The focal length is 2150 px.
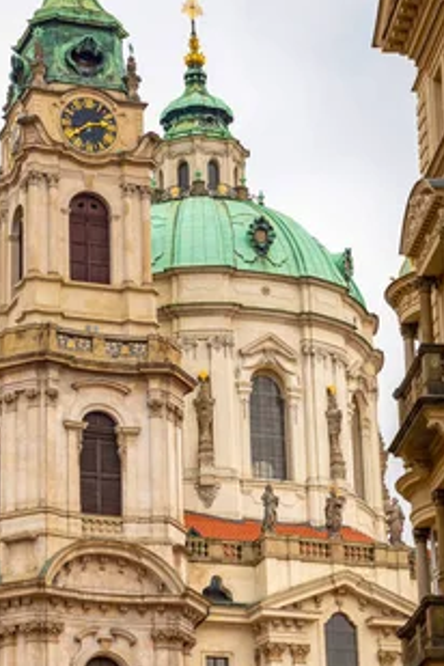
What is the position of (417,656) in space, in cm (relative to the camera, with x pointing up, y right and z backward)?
(-452, 272, -3008)

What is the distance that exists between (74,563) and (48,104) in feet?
56.4

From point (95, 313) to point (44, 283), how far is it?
2.15 metres

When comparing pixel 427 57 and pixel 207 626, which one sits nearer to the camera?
pixel 427 57

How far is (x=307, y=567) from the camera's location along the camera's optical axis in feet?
249

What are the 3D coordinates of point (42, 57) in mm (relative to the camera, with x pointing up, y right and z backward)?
(10064, -6563, -78089)

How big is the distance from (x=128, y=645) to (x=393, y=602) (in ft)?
33.9

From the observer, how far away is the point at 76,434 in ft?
236

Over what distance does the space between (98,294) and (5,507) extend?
8.42m

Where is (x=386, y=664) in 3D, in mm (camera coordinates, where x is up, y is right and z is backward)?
(-11557, 5737, -74897)

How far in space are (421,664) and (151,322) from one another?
45624 millimetres

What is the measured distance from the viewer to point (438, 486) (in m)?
32.5

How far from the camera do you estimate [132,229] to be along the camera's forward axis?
75440mm

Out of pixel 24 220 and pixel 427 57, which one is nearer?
pixel 427 57

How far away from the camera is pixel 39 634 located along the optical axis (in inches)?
2713

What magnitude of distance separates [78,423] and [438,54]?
1526 inches

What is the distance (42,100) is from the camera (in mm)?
76591

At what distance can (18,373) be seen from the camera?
236ft

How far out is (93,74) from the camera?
78521 mm

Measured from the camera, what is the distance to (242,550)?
76.6 m
